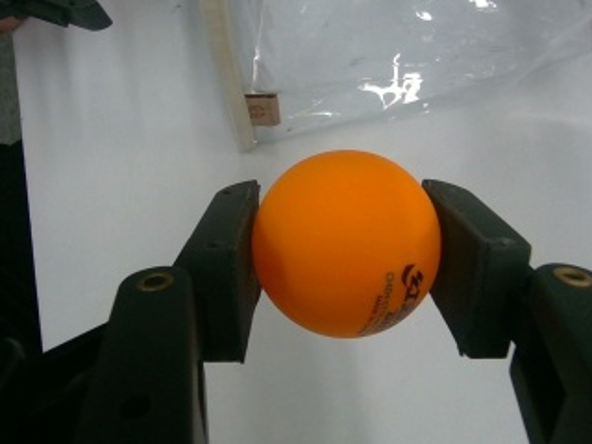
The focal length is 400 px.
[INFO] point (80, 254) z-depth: 28.3 centimeters.
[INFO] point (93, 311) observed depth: 27.6 centimeters.
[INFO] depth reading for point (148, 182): 28.2 centimeters.
